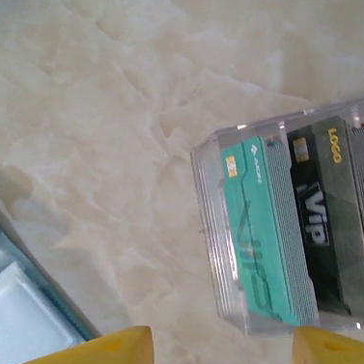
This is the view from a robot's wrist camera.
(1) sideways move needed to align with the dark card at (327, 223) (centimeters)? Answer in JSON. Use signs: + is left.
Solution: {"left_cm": -5.0}
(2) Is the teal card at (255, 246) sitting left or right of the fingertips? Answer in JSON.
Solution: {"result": "right"}
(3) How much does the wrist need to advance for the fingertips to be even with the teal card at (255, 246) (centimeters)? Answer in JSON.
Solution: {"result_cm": 9.4}
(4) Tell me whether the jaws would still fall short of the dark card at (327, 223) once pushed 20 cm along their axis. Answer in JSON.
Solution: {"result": false}
